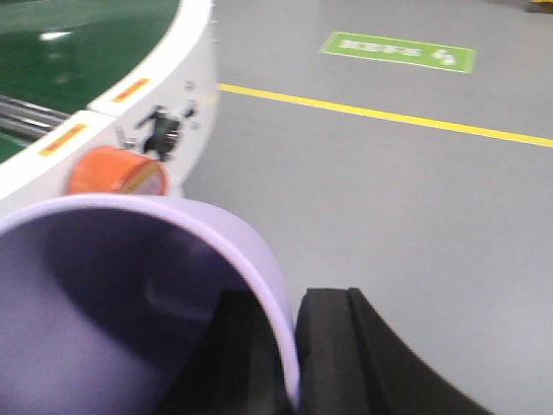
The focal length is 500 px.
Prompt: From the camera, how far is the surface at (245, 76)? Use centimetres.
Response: around 252.2 centimetres

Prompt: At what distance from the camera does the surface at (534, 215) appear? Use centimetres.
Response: around 174.3 centimetres

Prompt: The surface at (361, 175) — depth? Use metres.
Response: around 1.933 metres

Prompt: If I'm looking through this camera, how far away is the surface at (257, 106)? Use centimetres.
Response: around 231.9 centimetres

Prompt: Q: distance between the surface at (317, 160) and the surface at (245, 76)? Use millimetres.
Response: around 774 millimetres

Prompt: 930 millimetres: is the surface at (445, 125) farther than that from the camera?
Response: yes

